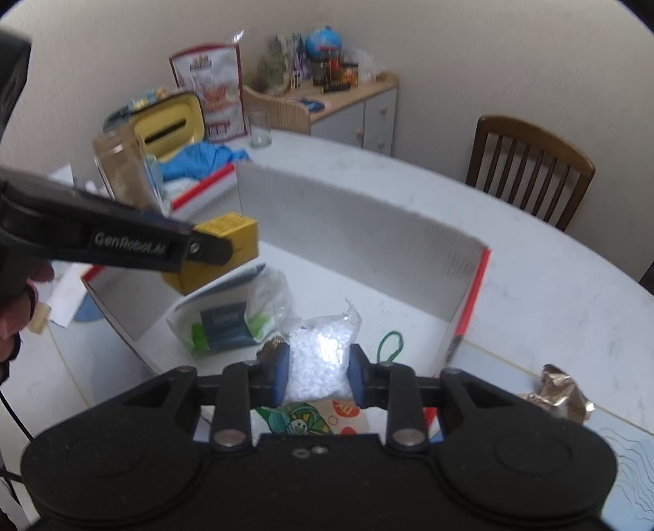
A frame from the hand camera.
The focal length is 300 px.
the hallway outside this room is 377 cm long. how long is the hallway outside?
the hallway is 377 cm long.

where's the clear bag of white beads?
it's in the big white box with red edges.

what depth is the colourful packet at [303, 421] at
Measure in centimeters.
19.3 cm

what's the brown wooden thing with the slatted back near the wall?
chair

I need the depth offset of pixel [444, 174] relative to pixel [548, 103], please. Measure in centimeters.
43.6 cm

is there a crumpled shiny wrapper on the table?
yes, there's one on the right side of the table.

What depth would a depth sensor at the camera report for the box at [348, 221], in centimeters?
29.0 cm

